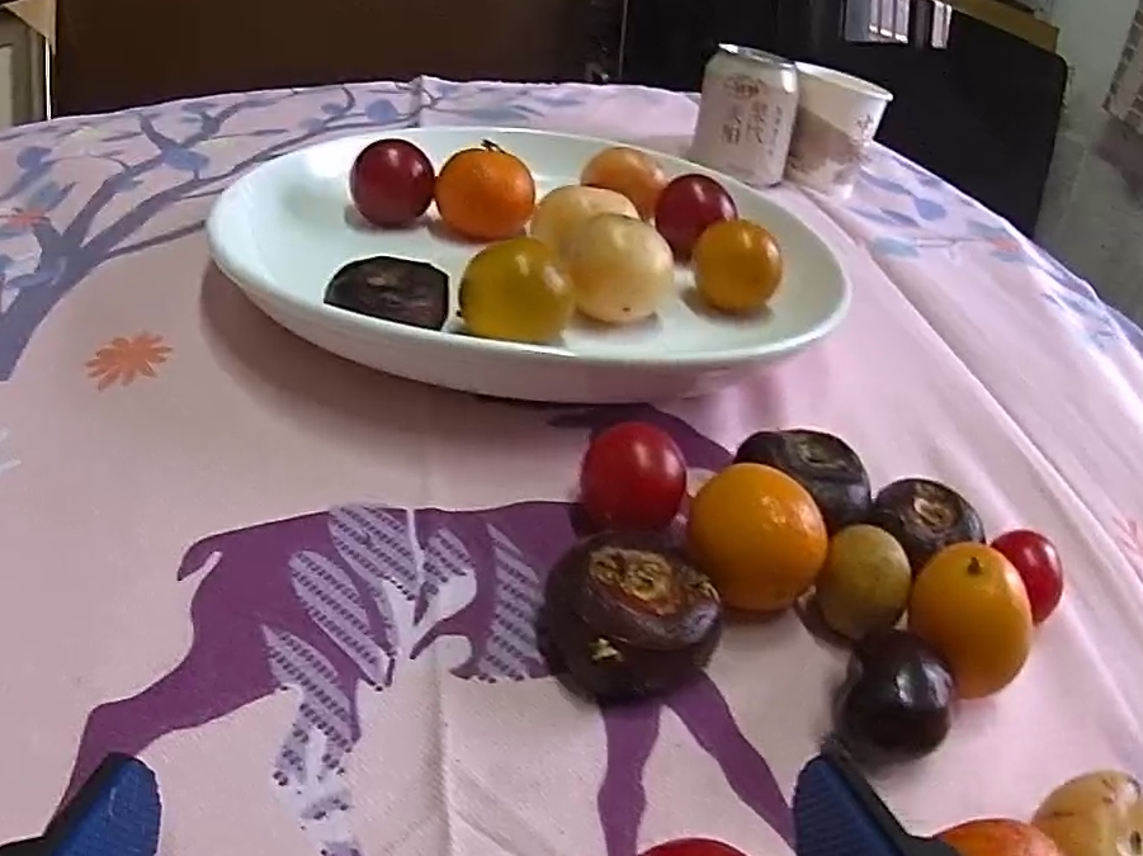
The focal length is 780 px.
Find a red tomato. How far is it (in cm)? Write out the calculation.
Location: (629, 485)
Endpoints: (581, 475), (685, 475)
Apparent size = 685 - 581 = 104 px
Actual size ~ 2.7 cm
Depth = focal length * actual size / apparent size = 780 * 2.7 / 104 = 20.2 cm
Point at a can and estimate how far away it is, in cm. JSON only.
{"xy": [750, 90], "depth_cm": 41.1}
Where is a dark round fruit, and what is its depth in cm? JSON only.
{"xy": [820, 462], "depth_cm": 21.0}
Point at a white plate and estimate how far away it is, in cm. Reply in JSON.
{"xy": [284, 227], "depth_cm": 30.9}
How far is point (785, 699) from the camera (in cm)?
17.4
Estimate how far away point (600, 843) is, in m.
0.148
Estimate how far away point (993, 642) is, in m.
0.155
